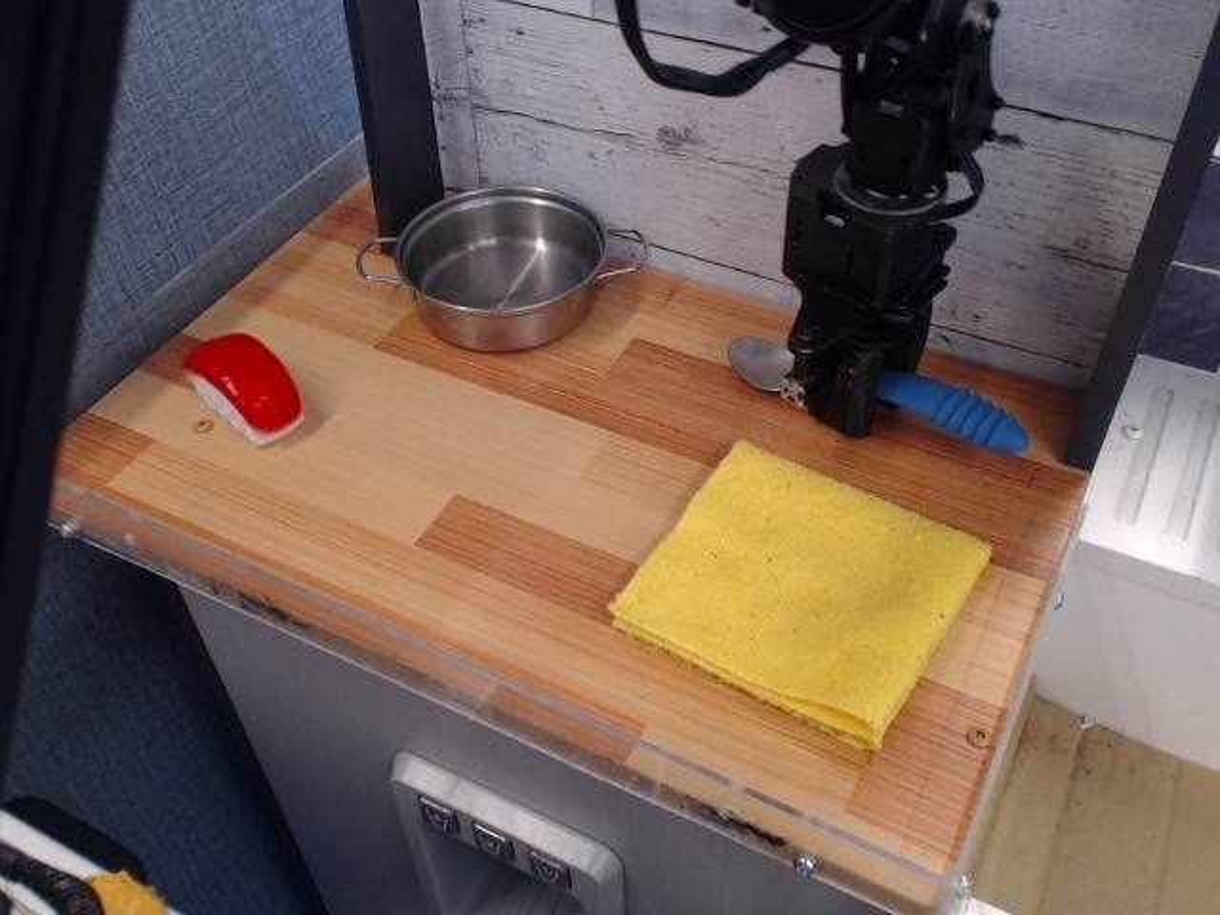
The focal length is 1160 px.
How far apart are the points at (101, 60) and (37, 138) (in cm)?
1.2
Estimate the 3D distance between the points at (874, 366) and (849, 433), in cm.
3.5
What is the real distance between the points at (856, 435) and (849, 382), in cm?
3.4
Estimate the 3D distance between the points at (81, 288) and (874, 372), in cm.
34.8
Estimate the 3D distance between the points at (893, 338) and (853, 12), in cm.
19.8
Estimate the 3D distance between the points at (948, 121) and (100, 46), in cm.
30.3
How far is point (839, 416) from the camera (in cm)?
47.8
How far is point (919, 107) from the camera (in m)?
0.39
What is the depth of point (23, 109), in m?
0.14
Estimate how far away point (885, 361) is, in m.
0.49
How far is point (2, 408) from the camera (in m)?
0.15
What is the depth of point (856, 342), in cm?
44.6
